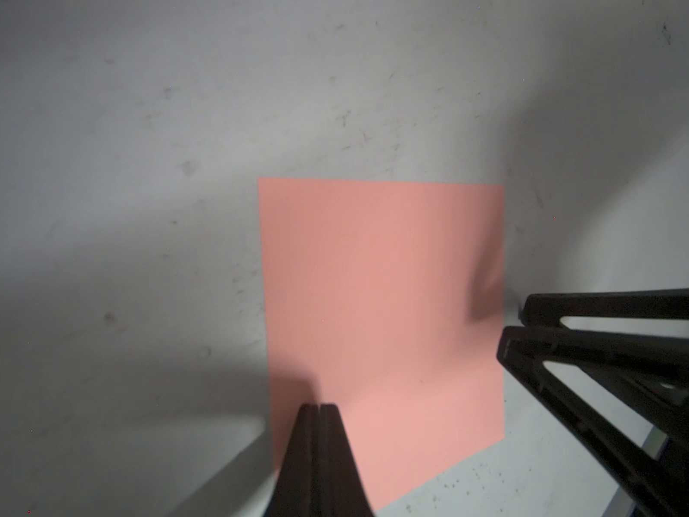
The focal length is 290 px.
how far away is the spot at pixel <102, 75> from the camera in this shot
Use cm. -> The depth is 6.2 centimeters.
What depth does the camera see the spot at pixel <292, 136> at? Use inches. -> Close to 3.3 inches.
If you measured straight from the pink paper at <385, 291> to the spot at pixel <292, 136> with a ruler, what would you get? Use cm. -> About 5.9 centimeters, straight-line.
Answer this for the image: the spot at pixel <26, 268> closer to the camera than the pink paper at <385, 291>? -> yes
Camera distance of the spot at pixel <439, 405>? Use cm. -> Its depth is about 12.9 centimeters.
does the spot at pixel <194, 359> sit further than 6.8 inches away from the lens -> no
